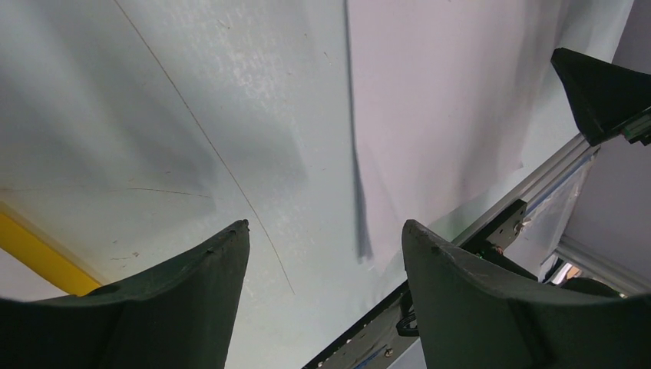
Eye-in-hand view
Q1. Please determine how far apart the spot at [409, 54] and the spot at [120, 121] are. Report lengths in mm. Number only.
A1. 146

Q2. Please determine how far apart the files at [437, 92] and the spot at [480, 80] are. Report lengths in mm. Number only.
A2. 45

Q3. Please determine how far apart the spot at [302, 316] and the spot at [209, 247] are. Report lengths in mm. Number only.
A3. 158

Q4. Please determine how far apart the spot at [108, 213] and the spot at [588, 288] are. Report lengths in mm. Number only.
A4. 374

